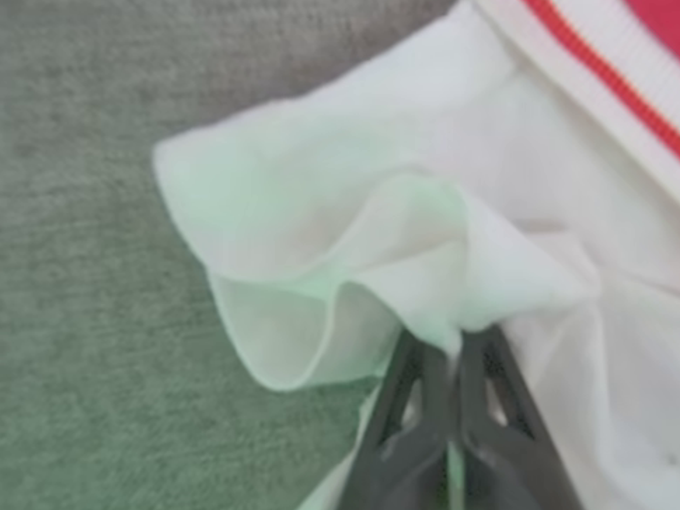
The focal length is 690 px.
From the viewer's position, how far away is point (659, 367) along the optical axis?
3.92 inches

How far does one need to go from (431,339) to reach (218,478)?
4.1cm

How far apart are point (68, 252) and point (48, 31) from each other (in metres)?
0.030

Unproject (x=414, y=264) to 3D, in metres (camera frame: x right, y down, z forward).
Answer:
(0.010, 0.001, 0.092)

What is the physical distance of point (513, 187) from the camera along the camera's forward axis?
0.100 metres

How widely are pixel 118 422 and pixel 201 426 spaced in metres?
0.011

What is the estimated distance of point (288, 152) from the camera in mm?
95

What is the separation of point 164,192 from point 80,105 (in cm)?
1.7

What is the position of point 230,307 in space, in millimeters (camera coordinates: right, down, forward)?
(-15, 7, 101)

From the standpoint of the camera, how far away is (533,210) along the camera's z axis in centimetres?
10.0

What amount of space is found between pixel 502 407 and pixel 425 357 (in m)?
0.012

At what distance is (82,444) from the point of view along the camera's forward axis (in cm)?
10.5

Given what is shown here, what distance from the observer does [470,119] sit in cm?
10.0

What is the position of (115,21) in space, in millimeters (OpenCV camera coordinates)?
(-30, -32, 99)

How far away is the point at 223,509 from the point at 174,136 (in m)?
0.056

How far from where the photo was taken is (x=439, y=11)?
10.3 cm

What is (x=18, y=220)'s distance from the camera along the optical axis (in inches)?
3.95

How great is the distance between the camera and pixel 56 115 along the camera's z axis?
9.9 cm
